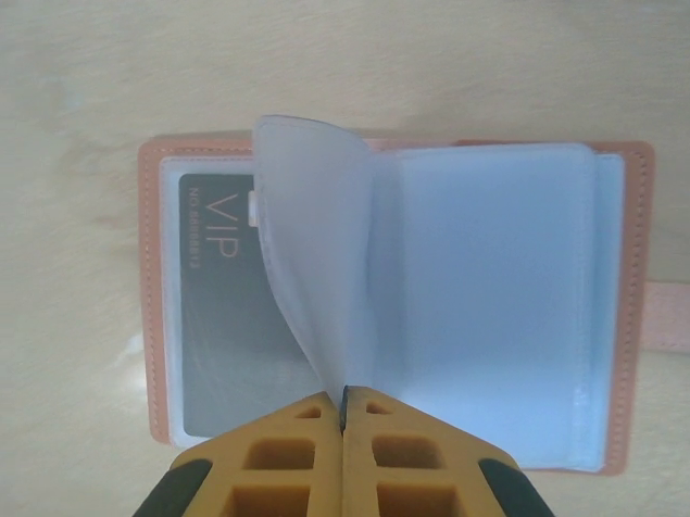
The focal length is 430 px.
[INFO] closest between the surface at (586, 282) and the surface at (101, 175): The surface at (586, 282).
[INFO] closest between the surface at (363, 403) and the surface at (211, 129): The surface at (363, 403).
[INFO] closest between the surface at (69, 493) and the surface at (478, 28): The surface at (478, 28).
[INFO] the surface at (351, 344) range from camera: 0.114 m.
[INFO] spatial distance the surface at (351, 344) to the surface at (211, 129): 0.084 m.
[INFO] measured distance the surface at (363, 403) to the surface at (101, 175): 0.121 m.
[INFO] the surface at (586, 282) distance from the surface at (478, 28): 0.082 m.
